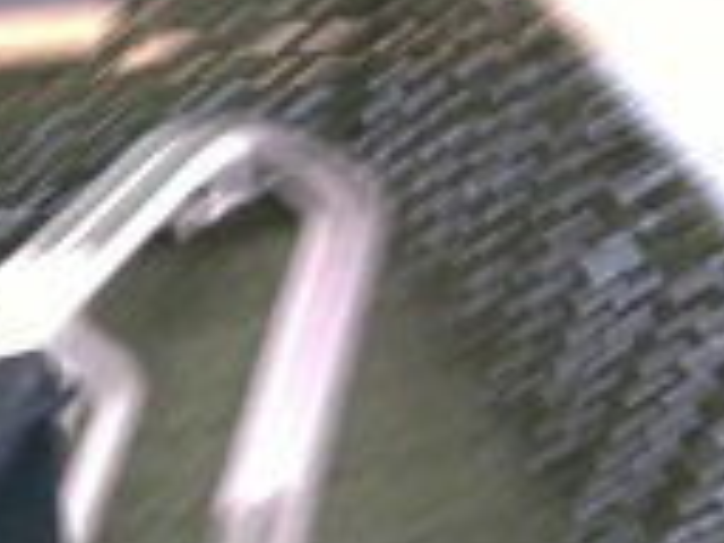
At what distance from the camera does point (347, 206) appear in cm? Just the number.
39.2
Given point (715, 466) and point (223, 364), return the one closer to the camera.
point (715, 466)
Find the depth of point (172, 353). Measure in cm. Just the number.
35.0
